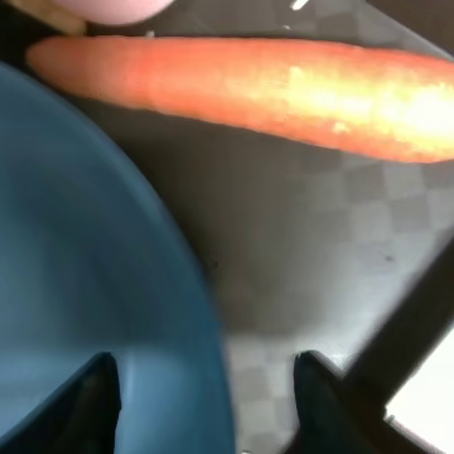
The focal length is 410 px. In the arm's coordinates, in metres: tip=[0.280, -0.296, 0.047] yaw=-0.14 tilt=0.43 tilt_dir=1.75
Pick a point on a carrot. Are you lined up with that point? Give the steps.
Carrot: pixel (387, 105)
Spot straight below the gripper: (224, 316)
Offset right in the image ≈ 0.045 m
Offset up in the image ≈ 0.066 m
Image right, in the arm's axes = (cos(yaw), sin(yaw)) = (cos(-0.14), sin(-0.14)) = (0.990, -0.140)
Image up, in the arm's axes = (-sin(yaw), cos(yaw)) = (0.140, 0.990)
Move = offset right × image right + offset up × image up = 0.045 × (0.990, -0.140) + 0.066 × (0.140, 0.990) = (0.054, 0.059) m
Goal = tip + move = (0.280, -0.296) + (0.054, 0.059) = (0.334, -0.237) m
Distance to move = √(0.054² + 0.059²) = 0.080 m
Lined up (within 0.02 m)? 0.080 ≥ 0.02, so no
